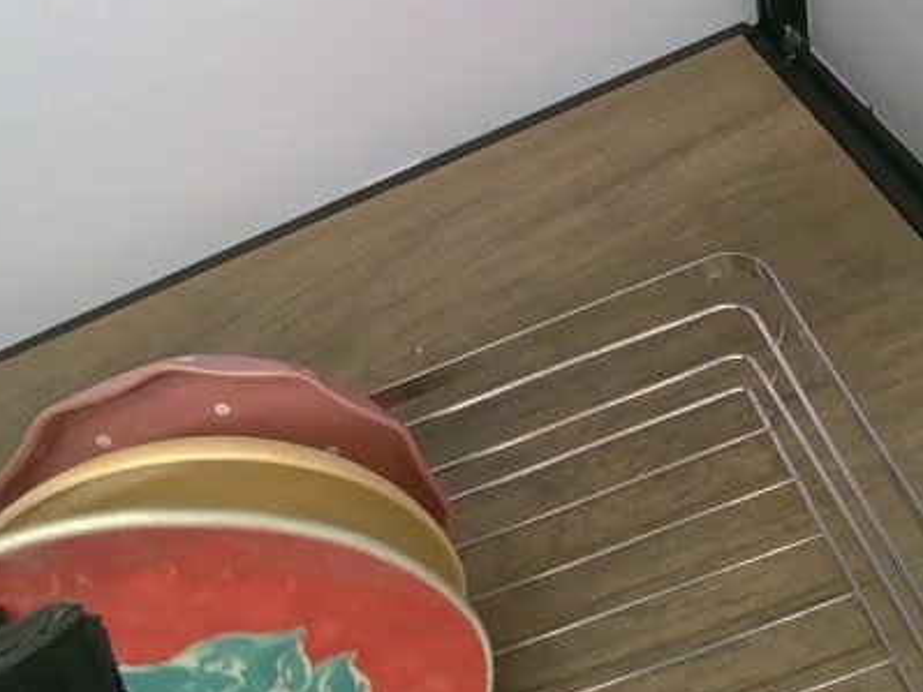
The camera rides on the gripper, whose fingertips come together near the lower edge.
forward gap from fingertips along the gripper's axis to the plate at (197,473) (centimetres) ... 18.0
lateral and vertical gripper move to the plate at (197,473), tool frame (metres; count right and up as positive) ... -0.110, -0.099
